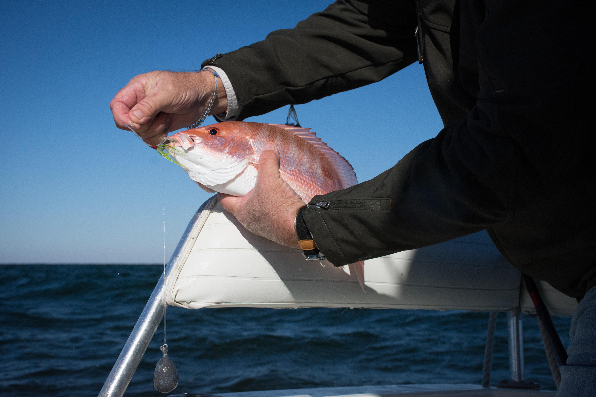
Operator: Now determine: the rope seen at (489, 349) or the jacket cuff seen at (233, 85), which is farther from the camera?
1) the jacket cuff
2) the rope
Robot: 2
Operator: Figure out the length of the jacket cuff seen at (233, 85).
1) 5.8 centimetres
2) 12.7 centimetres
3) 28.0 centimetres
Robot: 2
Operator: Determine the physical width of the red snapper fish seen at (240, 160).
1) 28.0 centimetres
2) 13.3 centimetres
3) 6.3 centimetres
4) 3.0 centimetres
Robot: 2
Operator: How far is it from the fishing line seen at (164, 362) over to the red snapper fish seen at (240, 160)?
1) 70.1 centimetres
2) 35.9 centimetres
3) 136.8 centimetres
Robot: 2
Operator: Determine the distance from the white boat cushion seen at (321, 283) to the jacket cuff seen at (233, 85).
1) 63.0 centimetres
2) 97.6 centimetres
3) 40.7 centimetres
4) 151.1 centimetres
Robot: 3
